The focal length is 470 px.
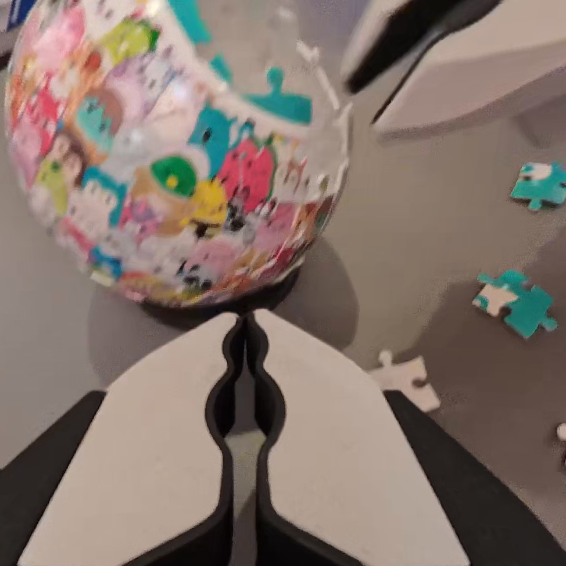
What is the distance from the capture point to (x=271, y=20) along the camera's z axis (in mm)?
167

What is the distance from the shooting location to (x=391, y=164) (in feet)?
0.968

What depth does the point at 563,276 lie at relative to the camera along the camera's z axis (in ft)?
0.780

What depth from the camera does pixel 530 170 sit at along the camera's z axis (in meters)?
0.282

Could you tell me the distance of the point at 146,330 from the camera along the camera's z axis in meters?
0.225

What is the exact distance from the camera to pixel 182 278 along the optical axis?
16.2 cm

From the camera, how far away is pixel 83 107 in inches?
5.45

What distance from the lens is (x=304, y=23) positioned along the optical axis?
1.324 ft
